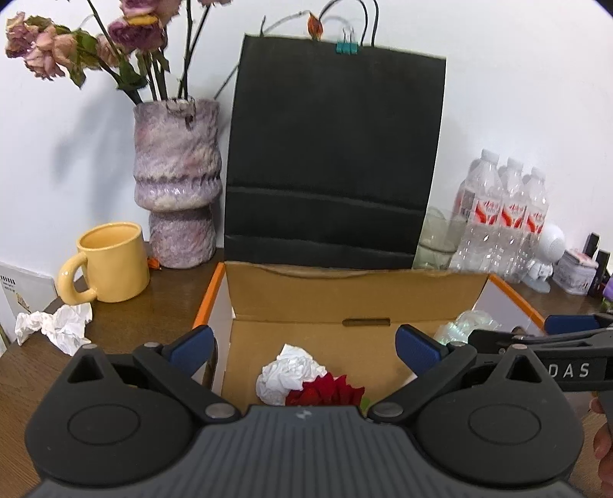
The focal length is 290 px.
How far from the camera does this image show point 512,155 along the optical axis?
0.397 meters

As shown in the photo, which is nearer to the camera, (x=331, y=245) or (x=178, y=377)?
(x=178, y=377)

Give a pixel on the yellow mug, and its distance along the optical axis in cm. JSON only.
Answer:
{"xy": [111, 268], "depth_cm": 28.4}

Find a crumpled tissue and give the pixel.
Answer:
[58, 326]

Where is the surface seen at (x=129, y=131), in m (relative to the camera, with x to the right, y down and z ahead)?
(-0.316, -0.226, 0.409)

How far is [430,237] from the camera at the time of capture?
419 mm

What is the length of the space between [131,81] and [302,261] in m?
0.335

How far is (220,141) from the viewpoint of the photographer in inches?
15.66

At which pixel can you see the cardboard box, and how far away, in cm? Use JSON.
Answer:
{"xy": [356, 293], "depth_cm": 30.1}

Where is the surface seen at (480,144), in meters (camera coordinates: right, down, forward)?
(0.303, -0.194, 0.397)

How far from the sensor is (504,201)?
388mm

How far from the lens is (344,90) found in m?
0.291

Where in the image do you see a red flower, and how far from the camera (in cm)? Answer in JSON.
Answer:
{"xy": [326, 391], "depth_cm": 15.5}

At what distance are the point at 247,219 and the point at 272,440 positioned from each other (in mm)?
322

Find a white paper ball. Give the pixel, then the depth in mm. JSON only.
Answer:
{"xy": [289, 374], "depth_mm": 176}

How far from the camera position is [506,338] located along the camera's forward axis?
0.448ft

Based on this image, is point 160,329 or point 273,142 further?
point 273,142

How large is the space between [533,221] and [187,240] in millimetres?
581

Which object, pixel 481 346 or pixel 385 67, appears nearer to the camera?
pixel 481 346

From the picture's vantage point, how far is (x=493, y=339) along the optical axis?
5.77 inches

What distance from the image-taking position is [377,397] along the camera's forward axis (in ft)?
0.748

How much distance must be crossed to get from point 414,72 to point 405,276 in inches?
9.43
